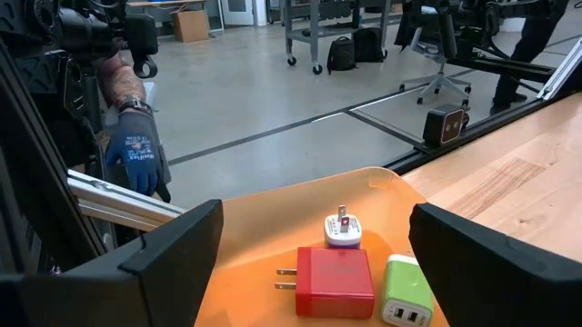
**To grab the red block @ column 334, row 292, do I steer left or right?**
Easy: right.

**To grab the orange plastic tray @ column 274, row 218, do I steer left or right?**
Easy: left.

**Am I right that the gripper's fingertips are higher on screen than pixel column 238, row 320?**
Yes.

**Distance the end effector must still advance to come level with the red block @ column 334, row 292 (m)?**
0.063m.

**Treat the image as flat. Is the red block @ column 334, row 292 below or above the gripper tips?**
In the image, the red block @ column 334, row 292 is below the gripper tips.

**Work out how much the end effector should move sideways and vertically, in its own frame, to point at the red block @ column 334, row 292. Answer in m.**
You'd move 0.020m right and 0.100m down.

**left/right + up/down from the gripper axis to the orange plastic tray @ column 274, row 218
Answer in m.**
The gripper should go 0.024m left and 0.080m down.

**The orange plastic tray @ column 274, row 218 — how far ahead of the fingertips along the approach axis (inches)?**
The orange plastic tray @ column 274, row 218: 4.9in.

